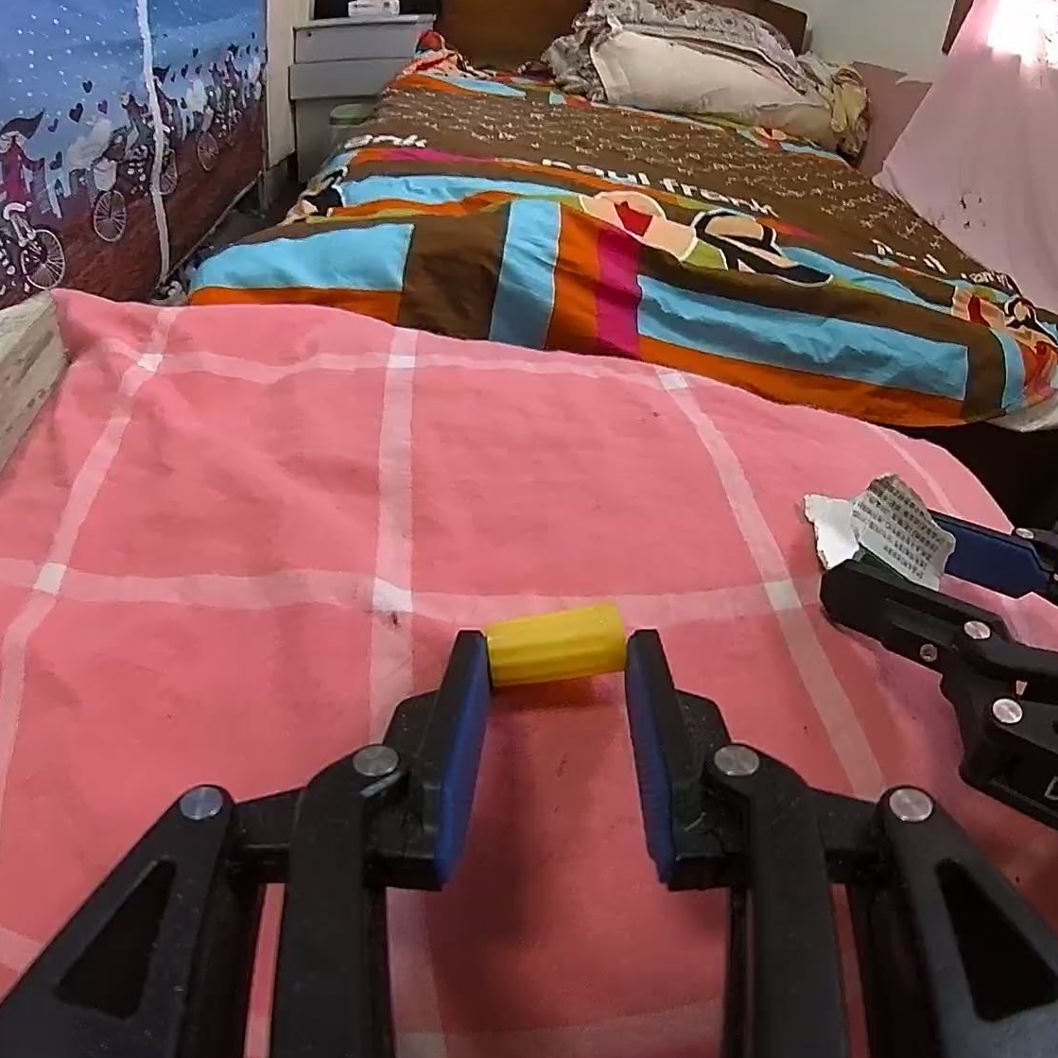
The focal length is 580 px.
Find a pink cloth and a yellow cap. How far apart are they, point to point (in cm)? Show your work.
Pink cloth: at (233, 493), depth: about 14.8 cm
Yellow cap: at (556, 655), depth: about 11.7 cm
Gap in the image plane: about 9.8 cm
Depth gap = 14.8 - 11.7 = 3.1 cm
Distance = sqrt(gap in the image plane^2 + depth gap^2) = sqrt(9.8^2 + 3.1^2) = 10.3 cm
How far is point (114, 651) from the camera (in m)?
0.109
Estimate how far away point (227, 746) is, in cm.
10.2
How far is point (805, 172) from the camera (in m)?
1.147
